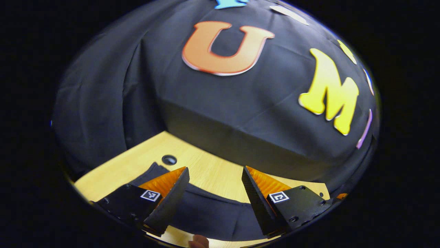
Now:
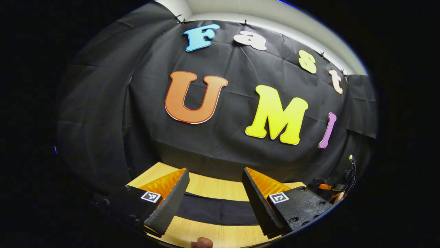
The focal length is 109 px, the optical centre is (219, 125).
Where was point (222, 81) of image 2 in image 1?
[267, 33]
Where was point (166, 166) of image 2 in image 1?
[173, 138]
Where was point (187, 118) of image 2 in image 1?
[213, 67]
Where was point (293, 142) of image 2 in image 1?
[344, 131]
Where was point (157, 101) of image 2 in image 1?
[173, 48]
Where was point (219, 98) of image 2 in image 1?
[263, 49]
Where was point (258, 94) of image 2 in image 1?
[314, 57]
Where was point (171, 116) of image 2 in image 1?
[188, 64]
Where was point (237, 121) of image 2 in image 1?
[288, 82]
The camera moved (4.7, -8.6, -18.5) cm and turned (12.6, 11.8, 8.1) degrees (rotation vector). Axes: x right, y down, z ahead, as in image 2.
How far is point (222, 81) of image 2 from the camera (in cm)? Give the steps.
Match in image 1: (267, 33)
Lens distortion: too large to triangulate
Depth by eye ≈ 49.5 cm
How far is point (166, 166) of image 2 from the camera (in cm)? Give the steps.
Match in image 1: (173, 138)
Lens distortion: too large to triangulate
Depth by eye ≈ 53.1 cm
